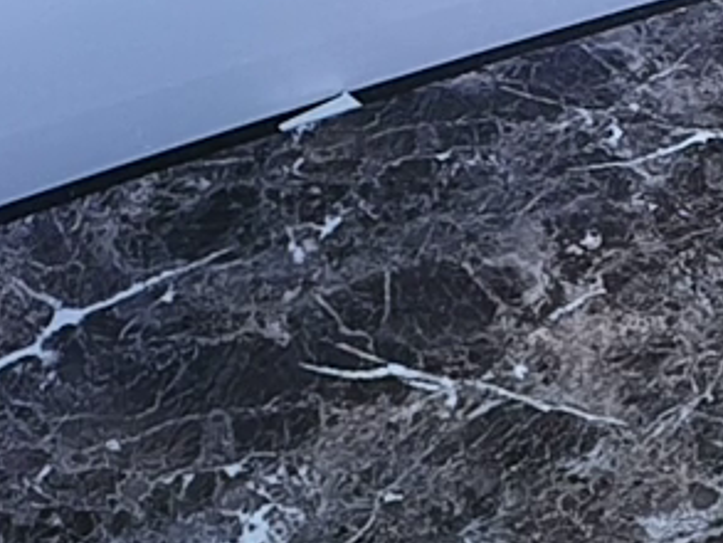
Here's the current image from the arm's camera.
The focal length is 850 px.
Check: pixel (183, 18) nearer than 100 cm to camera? yes
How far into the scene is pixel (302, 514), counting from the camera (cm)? 38.4 cm
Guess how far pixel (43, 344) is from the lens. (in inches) 17.0 in
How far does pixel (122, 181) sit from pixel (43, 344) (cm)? 13.4 cm
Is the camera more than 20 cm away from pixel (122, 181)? yes
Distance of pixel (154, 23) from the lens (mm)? 482 mm
